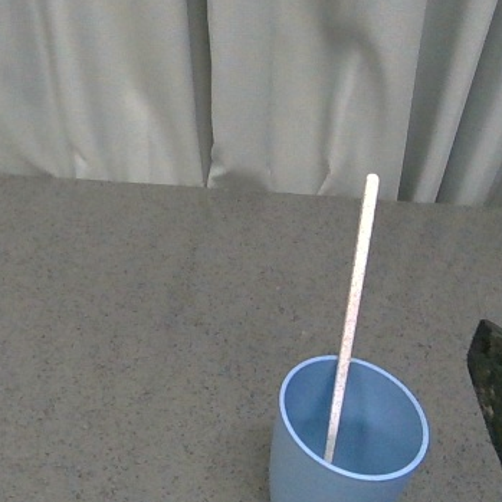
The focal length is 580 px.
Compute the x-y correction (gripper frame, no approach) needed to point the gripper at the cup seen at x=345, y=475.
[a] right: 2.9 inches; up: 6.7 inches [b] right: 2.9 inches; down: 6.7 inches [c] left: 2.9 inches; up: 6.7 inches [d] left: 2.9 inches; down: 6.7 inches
b

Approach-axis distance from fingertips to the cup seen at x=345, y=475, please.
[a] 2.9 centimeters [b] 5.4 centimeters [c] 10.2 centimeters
c

